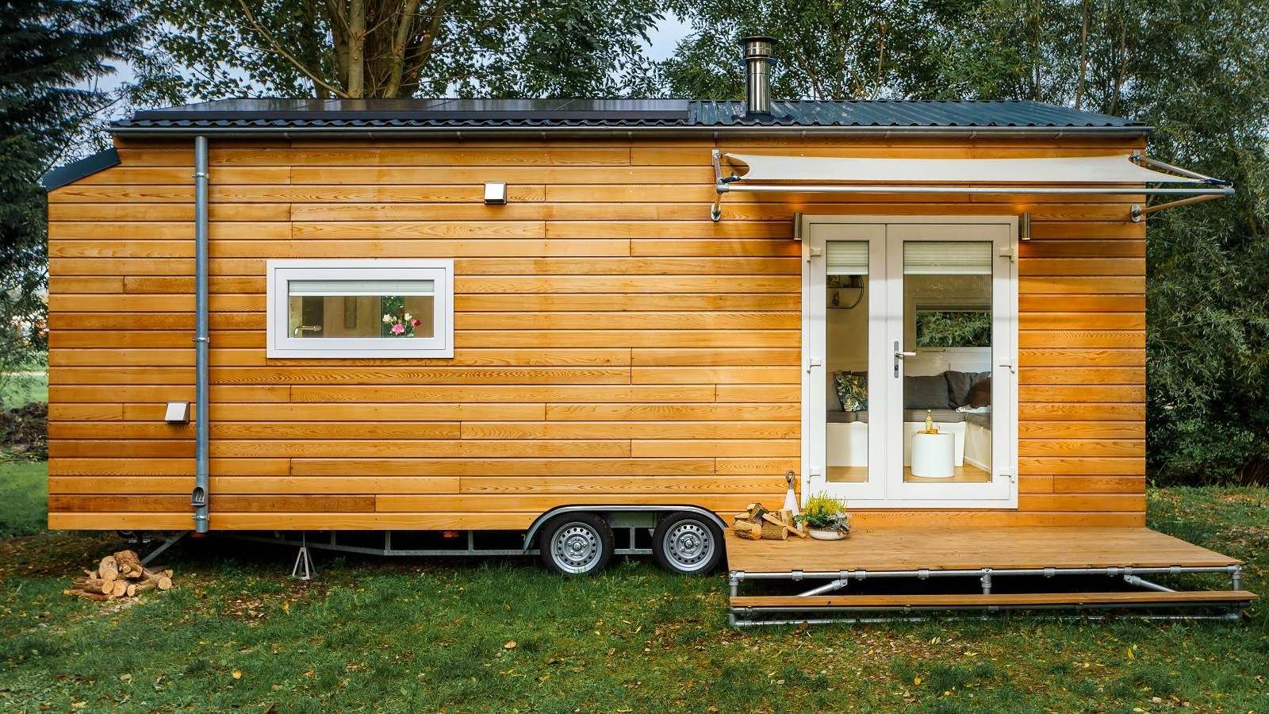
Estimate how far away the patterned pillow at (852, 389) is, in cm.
562.1
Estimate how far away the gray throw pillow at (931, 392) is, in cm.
564.1
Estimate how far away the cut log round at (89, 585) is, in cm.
540.2
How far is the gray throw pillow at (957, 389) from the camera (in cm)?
564.5
